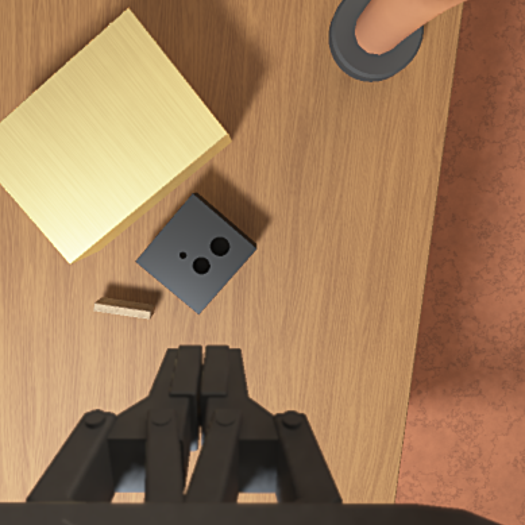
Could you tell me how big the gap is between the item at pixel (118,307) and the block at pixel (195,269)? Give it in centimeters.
3 cm
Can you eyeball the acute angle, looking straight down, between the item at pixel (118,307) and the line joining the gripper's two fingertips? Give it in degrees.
8 deg
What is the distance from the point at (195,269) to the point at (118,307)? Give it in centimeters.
9 cm
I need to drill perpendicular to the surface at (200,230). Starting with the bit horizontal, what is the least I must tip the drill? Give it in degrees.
90 deg
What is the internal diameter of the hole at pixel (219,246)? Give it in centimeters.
2 cm
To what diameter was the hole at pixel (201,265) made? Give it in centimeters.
2 cm
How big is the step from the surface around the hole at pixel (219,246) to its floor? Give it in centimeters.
3 cm
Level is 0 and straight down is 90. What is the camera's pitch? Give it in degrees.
79 deg
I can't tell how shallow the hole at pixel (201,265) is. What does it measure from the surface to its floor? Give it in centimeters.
3 cm
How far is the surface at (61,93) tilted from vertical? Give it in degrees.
90 deg
